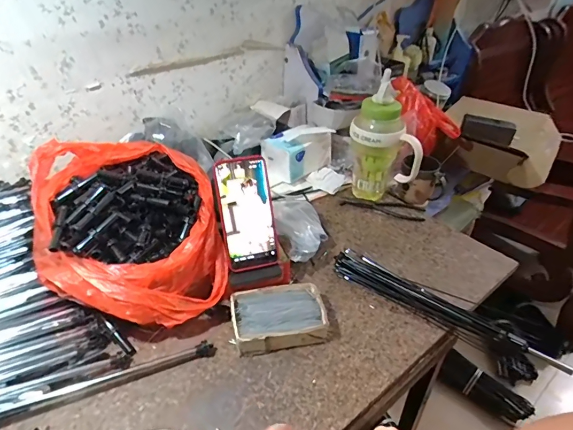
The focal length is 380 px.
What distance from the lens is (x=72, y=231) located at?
1.700 ft

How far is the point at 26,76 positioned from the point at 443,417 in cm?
144.4

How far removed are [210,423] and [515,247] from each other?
142.4 centimetres

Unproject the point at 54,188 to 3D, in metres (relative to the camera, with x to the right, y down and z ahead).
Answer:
(-0.338, -0.039, 0.559)

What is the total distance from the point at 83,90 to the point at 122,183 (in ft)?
0.88

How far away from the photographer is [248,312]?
554 millimetres

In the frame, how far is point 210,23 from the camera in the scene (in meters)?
0.82

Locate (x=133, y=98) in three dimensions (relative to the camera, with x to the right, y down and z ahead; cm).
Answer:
(-31.3, -23.9, 78.7)

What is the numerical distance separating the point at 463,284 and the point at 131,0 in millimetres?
773

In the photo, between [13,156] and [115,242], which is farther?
[13,156]

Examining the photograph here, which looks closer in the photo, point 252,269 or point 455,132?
point 252,269

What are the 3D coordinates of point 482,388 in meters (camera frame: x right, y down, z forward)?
(0.625, 0.550, 1.221)

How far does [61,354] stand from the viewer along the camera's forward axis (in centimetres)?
50.1

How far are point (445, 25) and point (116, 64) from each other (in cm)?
109.4

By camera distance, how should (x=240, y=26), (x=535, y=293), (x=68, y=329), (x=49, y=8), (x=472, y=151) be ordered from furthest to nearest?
(x=535, y=293), (x=472, y=151), (x=240, y=26), (x=49, y=8), (x=68, y=329)

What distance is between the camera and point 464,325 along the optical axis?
56.8 centimetres

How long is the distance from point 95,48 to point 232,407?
64.7cm

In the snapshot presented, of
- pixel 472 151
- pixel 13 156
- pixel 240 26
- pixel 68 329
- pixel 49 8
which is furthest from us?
pixel 472 151

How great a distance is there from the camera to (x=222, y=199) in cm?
55.9

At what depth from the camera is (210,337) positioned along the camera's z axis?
0.55m

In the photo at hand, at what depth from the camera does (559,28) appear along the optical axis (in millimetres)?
1267

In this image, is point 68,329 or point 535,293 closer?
point 68,329

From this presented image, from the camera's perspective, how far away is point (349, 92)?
0.93 m
